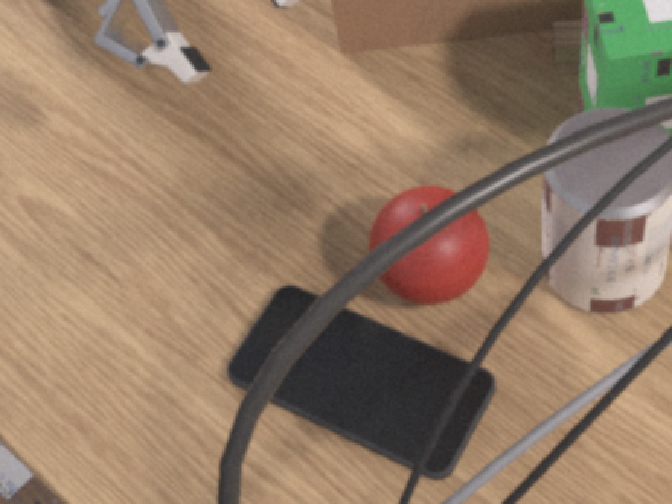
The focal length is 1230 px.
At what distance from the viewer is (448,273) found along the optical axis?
0.695 meters

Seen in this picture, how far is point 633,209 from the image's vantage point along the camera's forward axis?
630 mm

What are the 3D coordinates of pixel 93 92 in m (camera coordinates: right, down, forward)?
(-0.169, -0.112, 0.866)

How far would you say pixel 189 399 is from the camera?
730 millimetres

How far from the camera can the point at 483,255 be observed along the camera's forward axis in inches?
27.88

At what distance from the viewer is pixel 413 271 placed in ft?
2.280

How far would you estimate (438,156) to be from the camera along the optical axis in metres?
0.798

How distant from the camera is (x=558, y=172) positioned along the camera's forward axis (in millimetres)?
647

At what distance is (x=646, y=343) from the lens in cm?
70.8

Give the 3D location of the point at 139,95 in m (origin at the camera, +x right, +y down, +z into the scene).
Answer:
(-0.136, -0.109, 0.859)

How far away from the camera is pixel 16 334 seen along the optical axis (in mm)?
769
